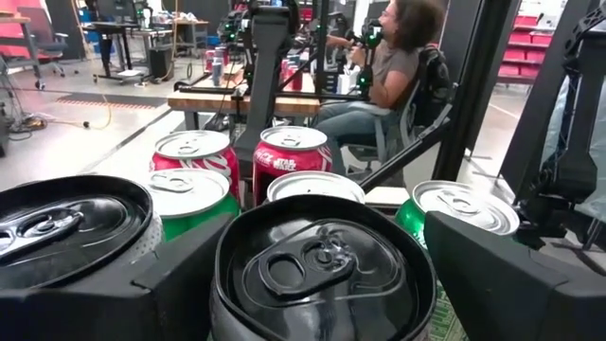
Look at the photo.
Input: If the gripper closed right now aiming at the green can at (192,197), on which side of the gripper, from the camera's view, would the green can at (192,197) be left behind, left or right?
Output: left
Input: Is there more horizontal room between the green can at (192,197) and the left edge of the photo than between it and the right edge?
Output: no
